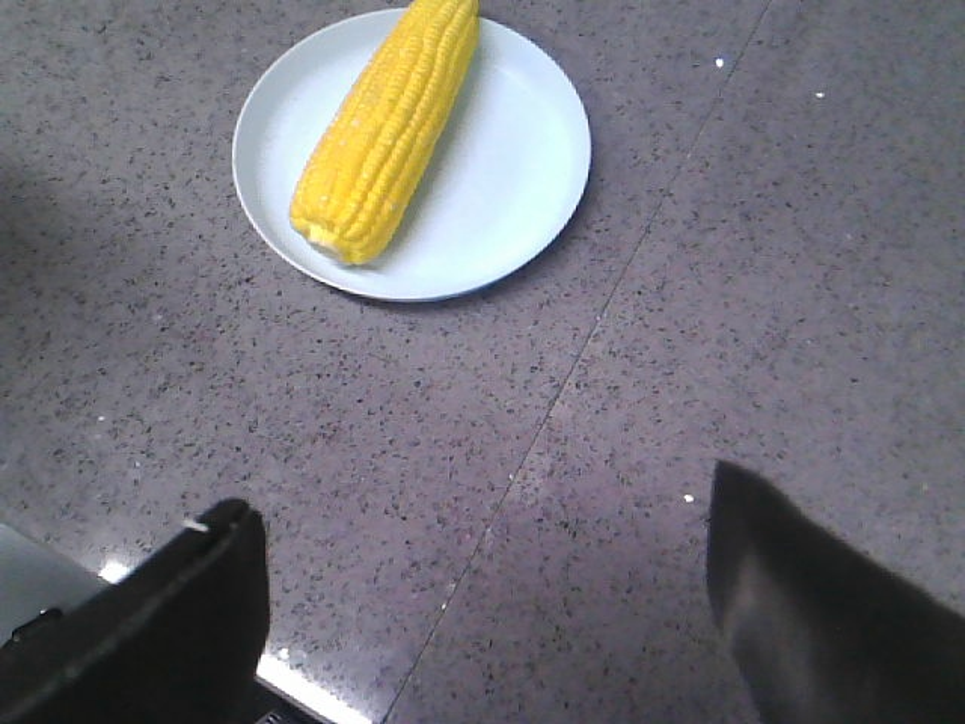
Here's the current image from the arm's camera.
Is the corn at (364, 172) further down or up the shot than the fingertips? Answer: up
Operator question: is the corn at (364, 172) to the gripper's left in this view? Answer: yes
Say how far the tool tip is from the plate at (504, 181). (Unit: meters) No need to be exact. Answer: around 0.30 meters
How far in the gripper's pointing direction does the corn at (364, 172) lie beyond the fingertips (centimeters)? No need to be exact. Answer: around 25 centimeters
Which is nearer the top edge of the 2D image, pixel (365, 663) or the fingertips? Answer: the fingertips
